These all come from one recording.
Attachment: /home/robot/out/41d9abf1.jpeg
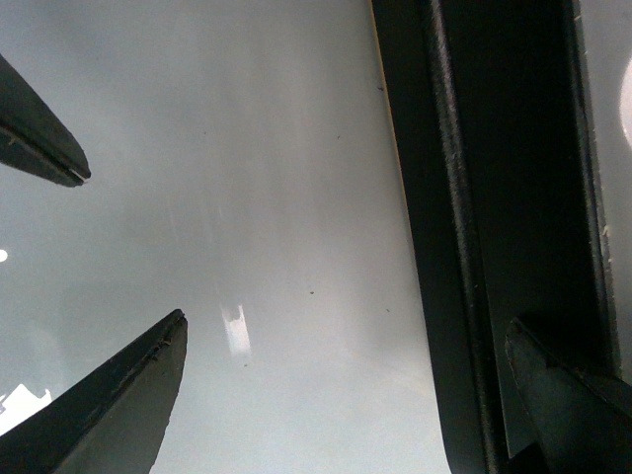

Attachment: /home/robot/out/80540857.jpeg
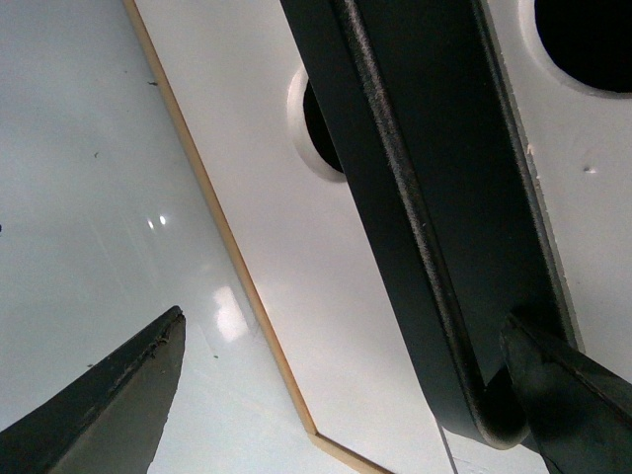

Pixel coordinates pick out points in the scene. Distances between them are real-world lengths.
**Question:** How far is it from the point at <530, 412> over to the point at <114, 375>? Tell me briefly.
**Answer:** Estimated: 90 millimeters.

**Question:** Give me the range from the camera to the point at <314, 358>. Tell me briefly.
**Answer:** About 191 millimeters from the camera.

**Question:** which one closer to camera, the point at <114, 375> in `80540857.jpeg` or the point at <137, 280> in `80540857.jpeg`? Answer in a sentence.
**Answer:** I'd say the point at <114, 375> in `80540857.jpeg`.

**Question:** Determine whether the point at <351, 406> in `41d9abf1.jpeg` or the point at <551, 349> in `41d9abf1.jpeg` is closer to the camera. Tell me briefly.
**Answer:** Should be the point at <551, 349> in `41d9abf1.jpeg`.

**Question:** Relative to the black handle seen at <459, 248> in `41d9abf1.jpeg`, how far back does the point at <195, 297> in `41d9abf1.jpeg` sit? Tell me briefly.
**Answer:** Around 121 millimeters deeper.

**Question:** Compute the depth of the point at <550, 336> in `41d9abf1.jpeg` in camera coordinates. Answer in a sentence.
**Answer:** I'd say 89 millimeters.

